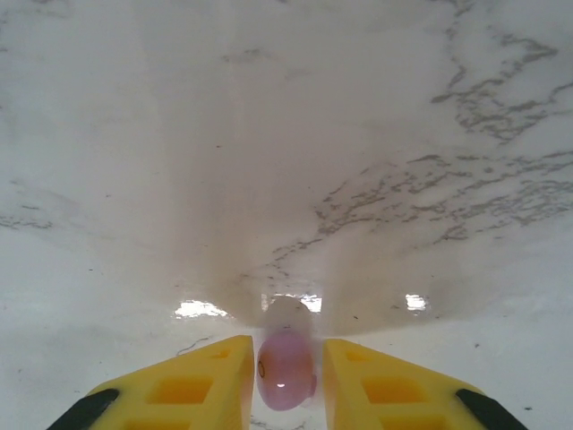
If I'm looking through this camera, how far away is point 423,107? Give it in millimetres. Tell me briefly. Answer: Approximately 72 mm.
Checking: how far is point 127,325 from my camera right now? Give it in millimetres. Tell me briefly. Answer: It's about 100 mm away.
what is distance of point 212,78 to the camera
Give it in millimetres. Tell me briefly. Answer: Approximately 72 mm.
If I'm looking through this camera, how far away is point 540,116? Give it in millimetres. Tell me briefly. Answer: The camera is 71 mm from point 540,116.
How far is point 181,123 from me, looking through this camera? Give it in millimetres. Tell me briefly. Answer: I'd estimate 76 mm.
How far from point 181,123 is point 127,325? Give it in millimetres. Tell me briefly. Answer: Looks like 62 mm.
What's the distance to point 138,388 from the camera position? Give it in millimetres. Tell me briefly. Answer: Looks like 64 mm.
